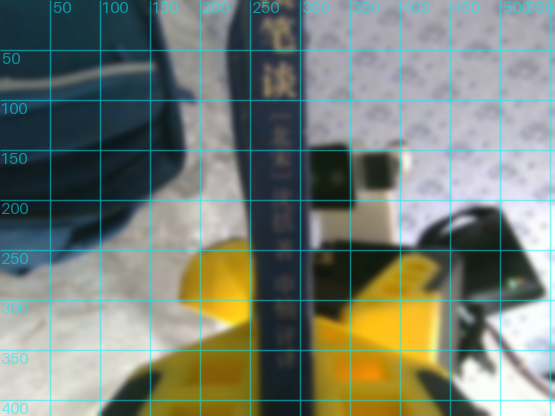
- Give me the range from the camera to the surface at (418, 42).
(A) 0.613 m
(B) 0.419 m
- (A) 0.613 m
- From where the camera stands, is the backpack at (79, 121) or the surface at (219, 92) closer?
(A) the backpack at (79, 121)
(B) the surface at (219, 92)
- (A) the backpack at (79, 121)
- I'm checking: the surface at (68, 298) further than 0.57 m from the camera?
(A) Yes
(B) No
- (B) No
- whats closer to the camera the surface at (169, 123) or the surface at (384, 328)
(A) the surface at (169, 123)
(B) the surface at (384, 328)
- (B) the surface at (384, 328)
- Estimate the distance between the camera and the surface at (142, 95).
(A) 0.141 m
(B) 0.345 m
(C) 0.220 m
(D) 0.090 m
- (B) 0.345 m
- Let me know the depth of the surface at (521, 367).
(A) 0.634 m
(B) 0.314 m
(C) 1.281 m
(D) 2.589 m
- (B) 0.314 m
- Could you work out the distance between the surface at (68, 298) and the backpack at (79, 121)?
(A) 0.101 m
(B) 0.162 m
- (B) 0.162 m
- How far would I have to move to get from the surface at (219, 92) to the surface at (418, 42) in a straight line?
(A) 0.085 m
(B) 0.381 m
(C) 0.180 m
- (B) 0.381 m
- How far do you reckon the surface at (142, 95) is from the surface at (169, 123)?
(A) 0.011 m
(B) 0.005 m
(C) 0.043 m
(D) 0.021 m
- (C) 0.043 m
